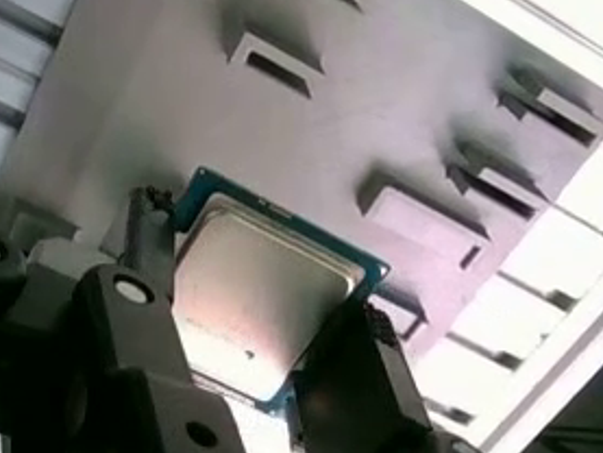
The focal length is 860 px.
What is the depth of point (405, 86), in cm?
35.0
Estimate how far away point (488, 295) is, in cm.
41.0
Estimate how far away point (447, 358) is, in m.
0.431
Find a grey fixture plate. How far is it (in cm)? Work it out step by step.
Location: (327, 81)
Opposite edges: (71, 17), (522, 236)
Apparent size = sqrt((522 - 71)^2 + (236 - 17)^2) = 501 px
True size ≈ 21.5 cm
Distance = focal length * true size / apparent size = 860 * 21.5 / 501 = 36.9 cm
